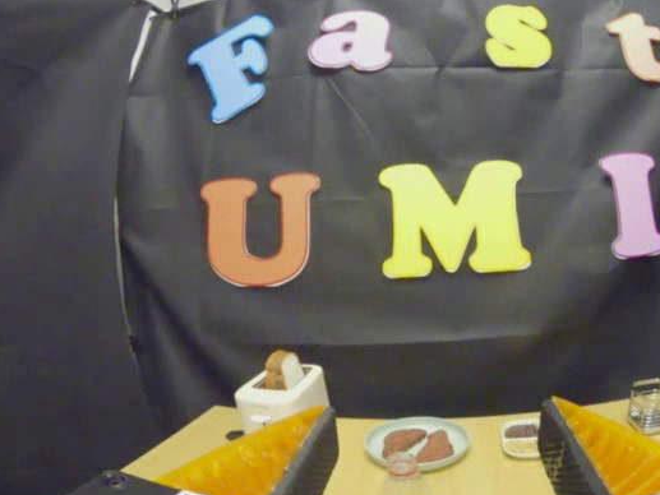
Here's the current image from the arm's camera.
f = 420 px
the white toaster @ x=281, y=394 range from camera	68.4 cm
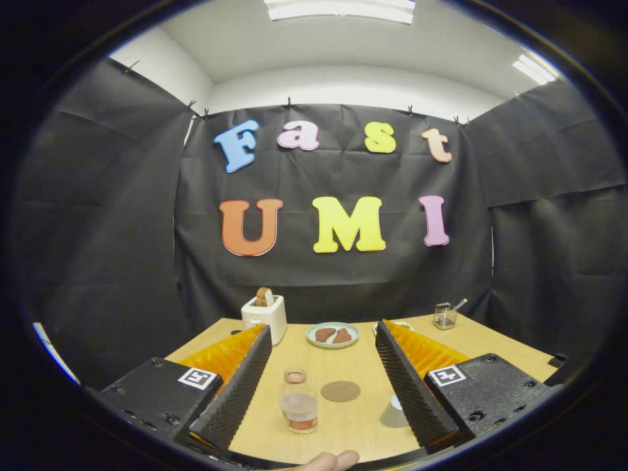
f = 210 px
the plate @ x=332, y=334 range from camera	70.3 cm
